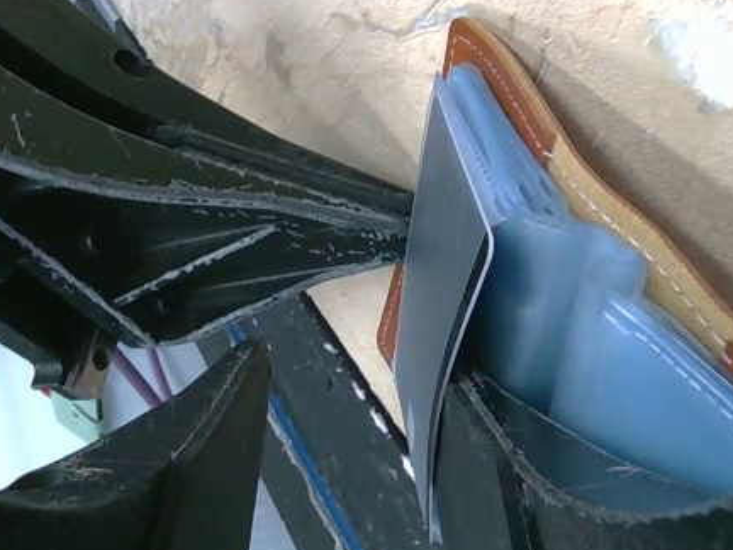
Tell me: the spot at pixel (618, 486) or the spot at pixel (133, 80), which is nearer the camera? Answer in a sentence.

The closer one is the spot at pixel (618, 486).

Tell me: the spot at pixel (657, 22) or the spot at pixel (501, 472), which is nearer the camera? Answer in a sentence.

The closer one is the spot at pixel (501, 472).

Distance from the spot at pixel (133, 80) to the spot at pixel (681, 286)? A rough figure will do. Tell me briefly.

Somewhere around 5 inches.

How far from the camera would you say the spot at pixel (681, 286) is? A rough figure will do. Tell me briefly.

4 inches from the camera.

